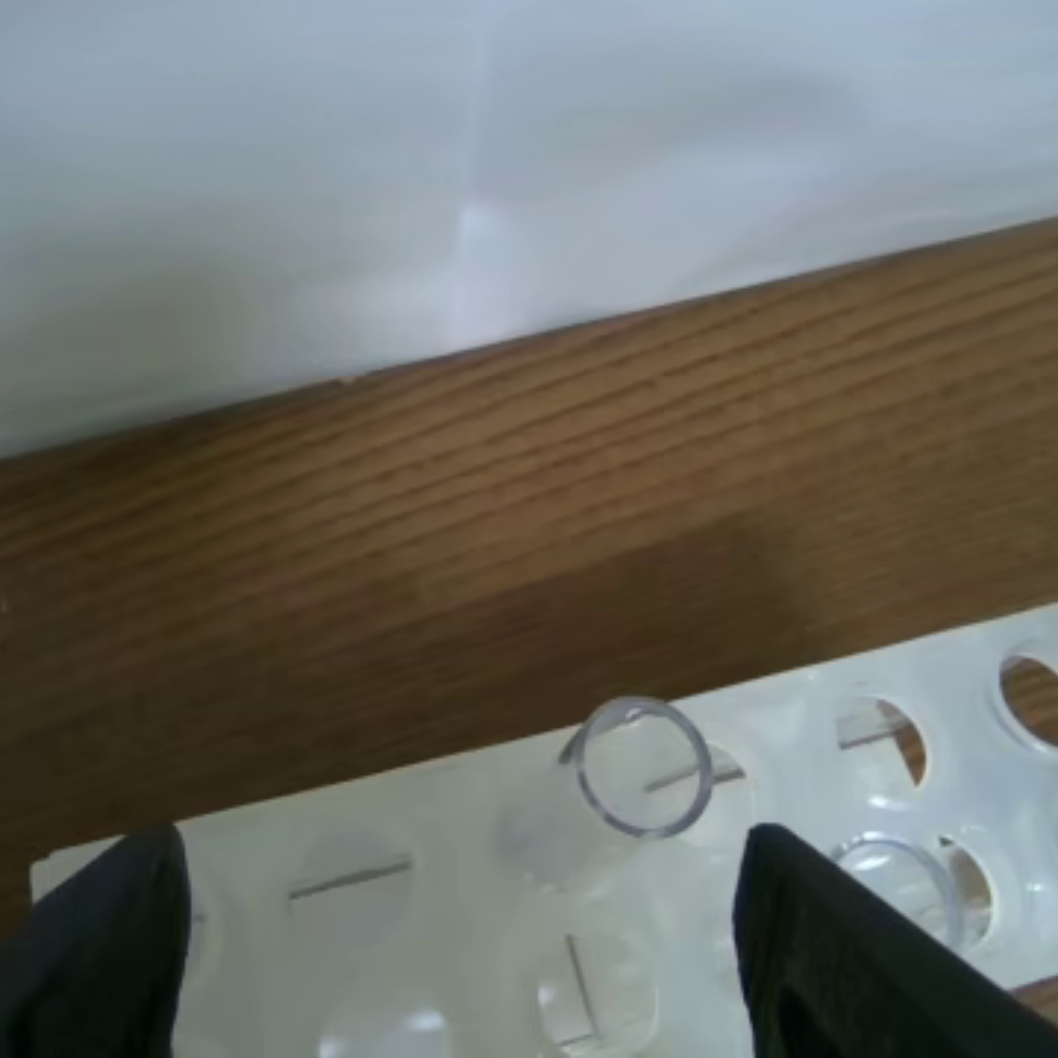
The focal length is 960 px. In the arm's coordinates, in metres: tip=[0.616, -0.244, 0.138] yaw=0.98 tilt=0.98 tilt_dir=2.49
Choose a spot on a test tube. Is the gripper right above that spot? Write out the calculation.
Test tube: at (624, 792)
Spot straight below the gripper: (441, 936)
Gap right in the picture: about 0.026 m
Gap up in the picture: about 0.021 m
Picture right, in the arm's axes = (cos(yaw), sin(yaw)) = (cos(0.98), sin(0.98)) = (0.557, 0.830)
Picture up, in the arm's axes = (-sin(yaw), cos(yaw)) = (-0.830, 0.557)
Move = gap right * picture right + gap up * picture up = 0.026 * (0.557, 0.830) + 0.021 * (-0.830, 0.557) = (-0.003, 0.033) m
New position = tip + move = (0.616, -0.244) + (-0.003, 0.033) = (0.613, -0.211) m
Length of the move = sqrt((-0.003)^2 + 0.033^2) = 0.033 m
Lined up (within 0.02 m)? 0.033 >= 0.02, so no
